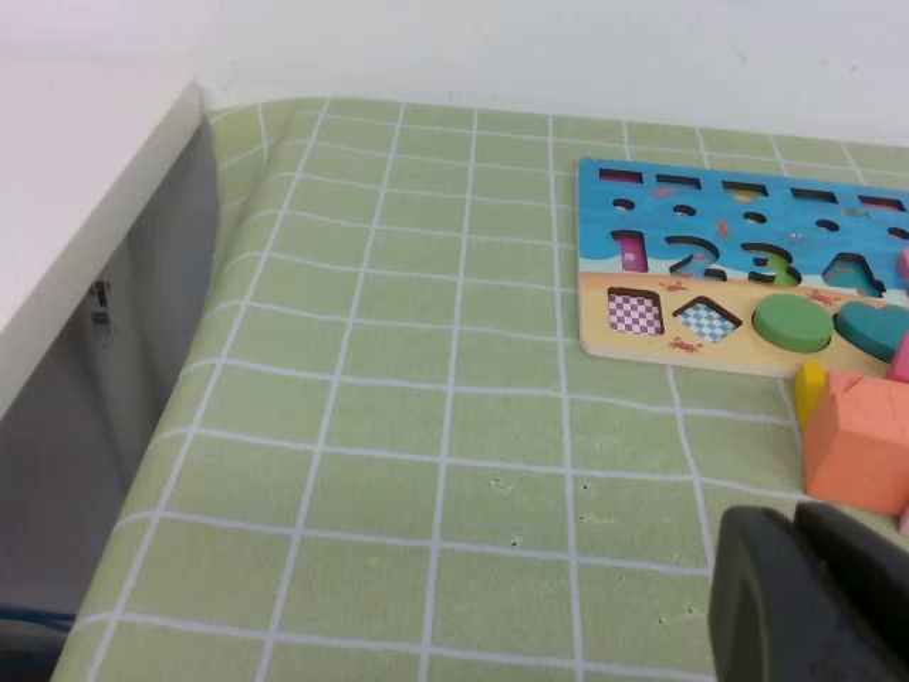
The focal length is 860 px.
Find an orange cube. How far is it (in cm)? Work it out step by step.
Pixel: (859, 441)
Opposite edges: (852, 372), (852, 506)
Size in pixels = 506 - 372 = 134 px
True size: about 5.1 cm
Depth = focal length * true size / size in pixels = 860 * 5.1 / 134 = 32.7 cm
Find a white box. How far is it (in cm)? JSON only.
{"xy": [85, 242], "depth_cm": 44.9}
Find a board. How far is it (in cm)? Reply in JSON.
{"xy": [611, 338], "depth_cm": 40.2}
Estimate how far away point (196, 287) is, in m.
0.730
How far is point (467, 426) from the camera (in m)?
0.357
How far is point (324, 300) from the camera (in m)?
0.423
